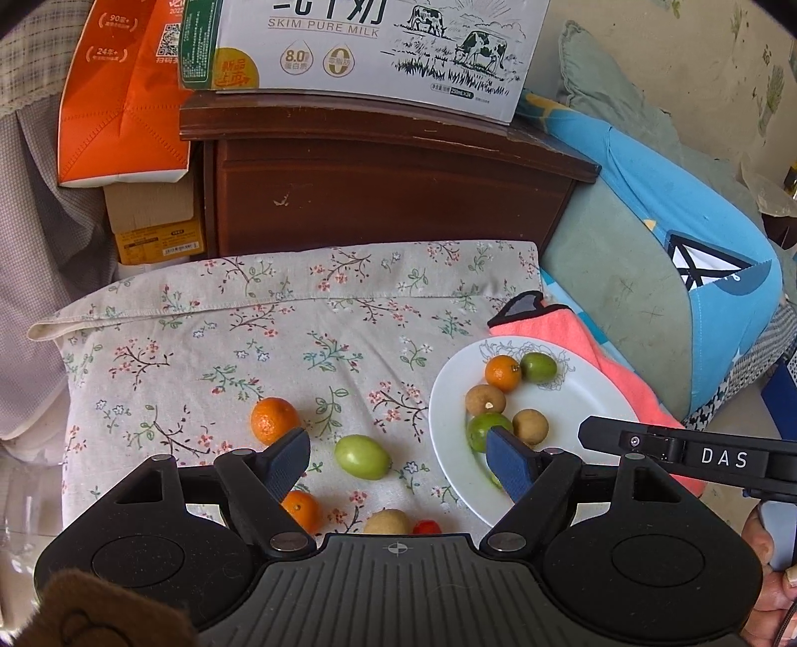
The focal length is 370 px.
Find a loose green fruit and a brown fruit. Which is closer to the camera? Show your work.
Loose green fruit: at (361, 456), depth ≈ 22.2 cm
Brown fruit: at (389, 522), depth ≈ 19.3 cm
Comparison: 19.3 < 22.2
Closer to the camera: brown fruit
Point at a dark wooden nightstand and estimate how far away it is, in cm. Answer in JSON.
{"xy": [378, 189], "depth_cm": 34.7}
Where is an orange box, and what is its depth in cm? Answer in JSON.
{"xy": [124, 100], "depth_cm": 25.0}
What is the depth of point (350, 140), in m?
0.288
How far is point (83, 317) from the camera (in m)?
0.245
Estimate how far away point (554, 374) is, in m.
0.308
